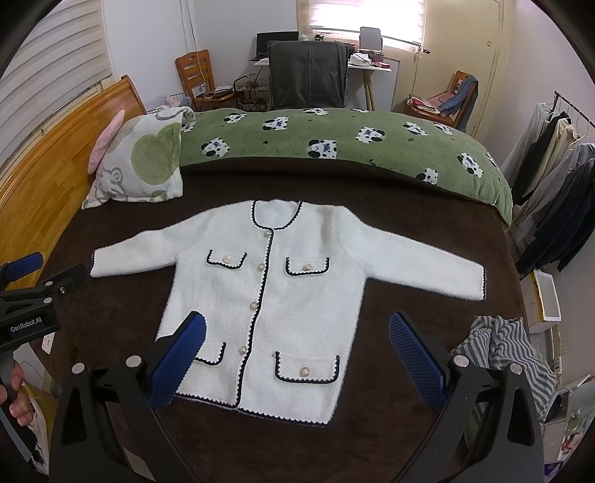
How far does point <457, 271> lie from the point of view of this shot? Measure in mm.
537 millimeters
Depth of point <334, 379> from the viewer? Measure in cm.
39.7 centimeters
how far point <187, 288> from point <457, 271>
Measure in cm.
73.9 centimeters
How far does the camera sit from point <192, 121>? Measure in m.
0.839 meters
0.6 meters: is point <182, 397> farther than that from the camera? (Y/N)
N
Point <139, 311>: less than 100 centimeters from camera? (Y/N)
Y
